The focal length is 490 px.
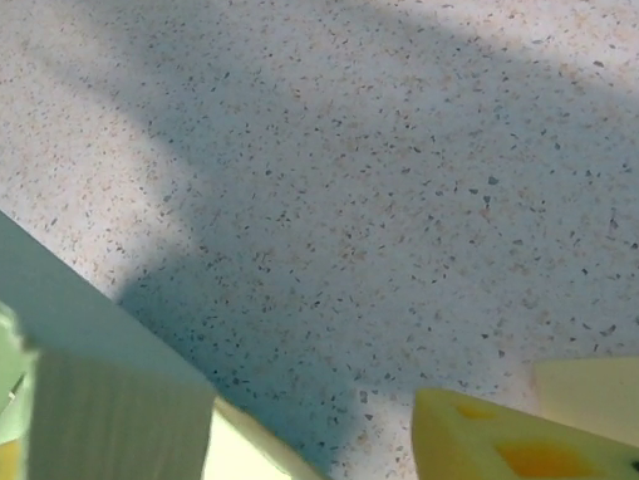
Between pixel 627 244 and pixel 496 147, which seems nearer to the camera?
pixel 627 244

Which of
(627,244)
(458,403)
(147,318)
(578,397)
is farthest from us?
(147,318)

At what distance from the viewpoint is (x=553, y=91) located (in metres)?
0.219

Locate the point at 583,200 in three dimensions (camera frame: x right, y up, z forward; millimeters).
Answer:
(104, 16, 198)

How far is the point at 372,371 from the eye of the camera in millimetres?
201

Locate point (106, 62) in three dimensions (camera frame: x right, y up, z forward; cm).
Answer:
(-15.3, 12.8, 34.2)

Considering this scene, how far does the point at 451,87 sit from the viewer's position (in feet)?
0.779

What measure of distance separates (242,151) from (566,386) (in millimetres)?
187

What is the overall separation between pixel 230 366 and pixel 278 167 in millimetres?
102

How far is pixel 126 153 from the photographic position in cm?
30.0

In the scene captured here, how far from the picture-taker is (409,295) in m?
0.207

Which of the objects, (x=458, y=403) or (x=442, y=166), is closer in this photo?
(x=458, y=403)

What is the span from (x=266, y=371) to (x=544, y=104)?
0.169 m

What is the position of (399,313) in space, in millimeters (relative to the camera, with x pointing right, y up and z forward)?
(33, -30, 206)

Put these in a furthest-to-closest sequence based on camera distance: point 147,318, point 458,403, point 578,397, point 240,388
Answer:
point 147,318 > point 240,388 > point 578,397 > point 458,403

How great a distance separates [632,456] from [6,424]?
0.259 metres

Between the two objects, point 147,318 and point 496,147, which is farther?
point 147,318

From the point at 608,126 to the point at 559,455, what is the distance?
6.93 inches

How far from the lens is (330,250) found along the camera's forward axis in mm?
227

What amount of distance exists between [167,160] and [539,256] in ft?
0.668

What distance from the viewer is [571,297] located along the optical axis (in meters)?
0.187

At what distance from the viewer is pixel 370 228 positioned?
0.738ft

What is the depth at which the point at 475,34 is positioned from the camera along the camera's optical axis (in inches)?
9.60
